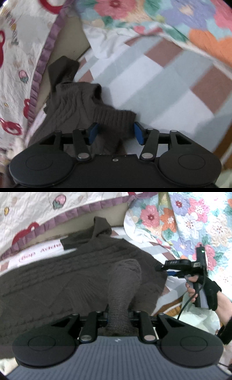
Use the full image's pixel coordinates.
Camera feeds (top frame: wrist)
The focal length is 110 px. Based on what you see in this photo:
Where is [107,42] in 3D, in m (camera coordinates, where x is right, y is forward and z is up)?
(-0.027, 0.337, 0.203)

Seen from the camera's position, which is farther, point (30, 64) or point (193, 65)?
point (30, 64)

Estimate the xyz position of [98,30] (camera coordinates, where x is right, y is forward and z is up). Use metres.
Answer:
(-0.064, 0.359, 0.277)

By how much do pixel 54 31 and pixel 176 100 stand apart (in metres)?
0.450

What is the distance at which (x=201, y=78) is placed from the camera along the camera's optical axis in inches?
5.09

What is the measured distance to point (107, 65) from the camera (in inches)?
11.56

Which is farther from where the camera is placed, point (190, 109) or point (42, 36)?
point (42, 36)

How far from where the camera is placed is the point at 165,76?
17.3cm

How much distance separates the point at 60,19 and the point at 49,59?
190 mm

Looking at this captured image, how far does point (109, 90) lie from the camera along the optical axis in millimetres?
244

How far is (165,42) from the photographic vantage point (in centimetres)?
20.0

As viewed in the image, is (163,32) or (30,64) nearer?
(163,32)

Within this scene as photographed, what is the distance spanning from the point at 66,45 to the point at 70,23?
0.335ft

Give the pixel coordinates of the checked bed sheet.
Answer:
[152, 86]

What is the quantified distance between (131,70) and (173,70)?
0.301ft

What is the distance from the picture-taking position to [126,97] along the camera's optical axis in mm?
206

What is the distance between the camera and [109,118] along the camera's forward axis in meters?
0.153

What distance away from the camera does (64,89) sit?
27.5 centimetres
